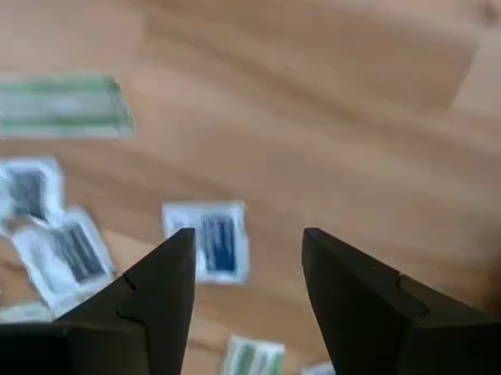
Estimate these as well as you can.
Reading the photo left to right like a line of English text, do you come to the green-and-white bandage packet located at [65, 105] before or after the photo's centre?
Before.
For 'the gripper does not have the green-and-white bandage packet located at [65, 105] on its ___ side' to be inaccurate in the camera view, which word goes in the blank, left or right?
Left.
